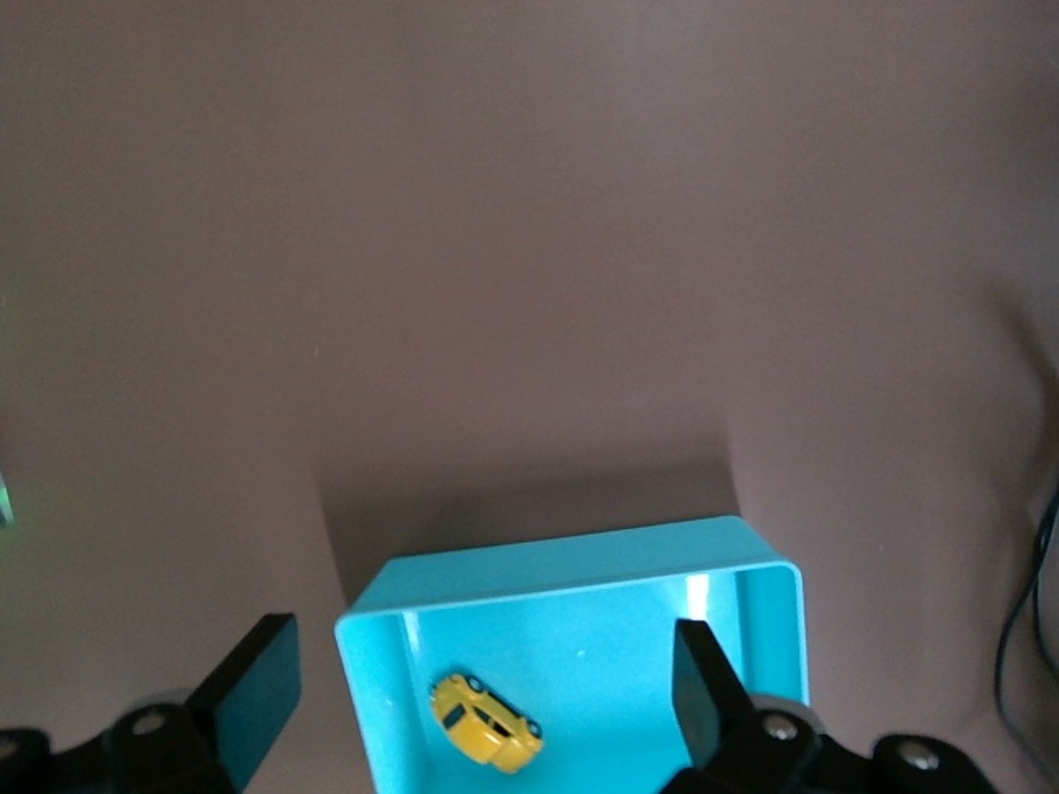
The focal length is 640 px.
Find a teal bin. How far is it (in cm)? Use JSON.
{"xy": [560, 621], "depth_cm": 55.1}
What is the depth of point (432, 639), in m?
0.56
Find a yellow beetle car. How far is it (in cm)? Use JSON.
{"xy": [483, 727], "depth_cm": 53.5}
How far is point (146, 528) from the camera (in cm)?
53.9
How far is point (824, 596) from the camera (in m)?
0.54
